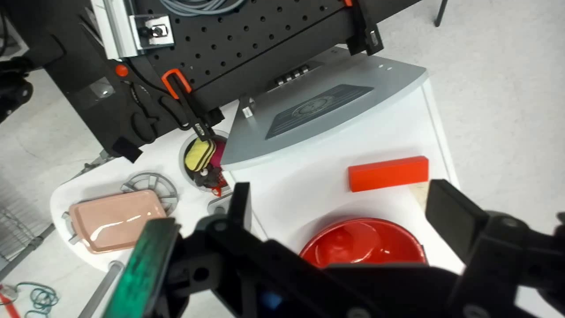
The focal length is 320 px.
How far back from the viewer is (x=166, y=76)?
449 millimetres

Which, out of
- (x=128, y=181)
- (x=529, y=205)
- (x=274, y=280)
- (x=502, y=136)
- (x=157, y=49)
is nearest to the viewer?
(x=274, y=280)

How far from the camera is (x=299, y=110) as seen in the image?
0.421 metres

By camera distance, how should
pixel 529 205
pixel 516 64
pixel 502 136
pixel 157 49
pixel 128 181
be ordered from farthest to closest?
pixel 529 205, pixel 502 136, pixel 516 64, pixel 128 181, pixel 157 49

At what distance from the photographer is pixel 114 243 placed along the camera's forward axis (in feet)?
2.727

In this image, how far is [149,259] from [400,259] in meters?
0.379

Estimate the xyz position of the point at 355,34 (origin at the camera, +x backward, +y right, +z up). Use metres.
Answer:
(-0.454, 0.104, 0.174)

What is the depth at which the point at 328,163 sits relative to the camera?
1.291 ft

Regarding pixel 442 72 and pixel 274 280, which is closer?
pixel 274 280

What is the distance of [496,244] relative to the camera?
0.315ft

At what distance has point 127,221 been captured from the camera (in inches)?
31.87

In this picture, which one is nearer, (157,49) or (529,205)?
(157,49)

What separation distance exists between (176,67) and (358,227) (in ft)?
1.077

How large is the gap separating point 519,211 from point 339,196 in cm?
139.9

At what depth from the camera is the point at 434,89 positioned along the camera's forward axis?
1.209 metres

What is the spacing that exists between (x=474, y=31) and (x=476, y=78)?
167mm

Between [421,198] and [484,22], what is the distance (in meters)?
1.029

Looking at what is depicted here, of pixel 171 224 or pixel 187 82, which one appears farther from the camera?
pixel 187 82

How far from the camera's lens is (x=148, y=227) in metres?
0.112

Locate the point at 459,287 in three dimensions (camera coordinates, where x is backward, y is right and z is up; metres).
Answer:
(-0.076, 0.042, -0.030)

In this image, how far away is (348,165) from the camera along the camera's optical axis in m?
0.395

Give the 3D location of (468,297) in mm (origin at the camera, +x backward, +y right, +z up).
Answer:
(-73, 42, -31)

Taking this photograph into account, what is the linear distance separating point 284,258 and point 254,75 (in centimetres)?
41.1
